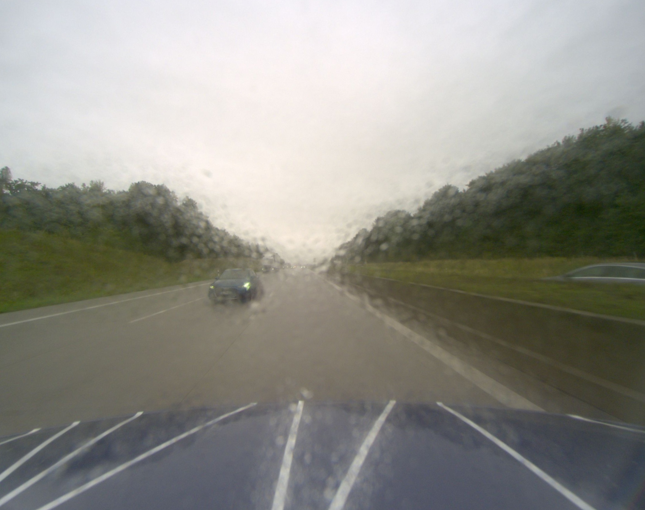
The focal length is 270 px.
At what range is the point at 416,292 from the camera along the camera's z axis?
287 inches

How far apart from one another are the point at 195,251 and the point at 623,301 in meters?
74.8

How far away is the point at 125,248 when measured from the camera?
3588 centimetres

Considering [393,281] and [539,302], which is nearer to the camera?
[539,302]

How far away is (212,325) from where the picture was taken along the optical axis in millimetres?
7429

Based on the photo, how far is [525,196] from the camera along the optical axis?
179 feet

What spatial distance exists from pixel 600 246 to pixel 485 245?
2739 centimetres

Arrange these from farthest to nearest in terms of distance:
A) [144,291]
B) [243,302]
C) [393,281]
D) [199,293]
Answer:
1. [144,291]
2. [199,293]
3. [243,302]
4. [393,281]

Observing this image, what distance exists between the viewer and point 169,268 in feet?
115

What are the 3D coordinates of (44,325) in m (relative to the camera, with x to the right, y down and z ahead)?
(-8.76, 2.22, 7.68)

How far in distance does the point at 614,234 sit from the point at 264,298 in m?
43.9

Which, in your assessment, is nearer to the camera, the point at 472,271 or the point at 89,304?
the point at 89,304

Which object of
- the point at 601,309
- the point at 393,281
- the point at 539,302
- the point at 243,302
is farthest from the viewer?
the point at 243,302

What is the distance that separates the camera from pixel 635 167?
3817 centimetres

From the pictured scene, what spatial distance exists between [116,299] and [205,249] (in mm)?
66411

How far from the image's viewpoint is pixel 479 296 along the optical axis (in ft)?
18.8

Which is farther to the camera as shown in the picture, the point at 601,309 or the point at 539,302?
the point at 539,302

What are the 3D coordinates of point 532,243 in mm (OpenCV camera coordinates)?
(35417, -1865, 49195)

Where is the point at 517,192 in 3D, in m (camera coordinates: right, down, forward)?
(36.64, -11.79, 55.26)

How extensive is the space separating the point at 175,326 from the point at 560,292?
9229mm

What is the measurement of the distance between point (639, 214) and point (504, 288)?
43298 mm

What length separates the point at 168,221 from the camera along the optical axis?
6018 cm

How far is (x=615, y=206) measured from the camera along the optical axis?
37.7 meters
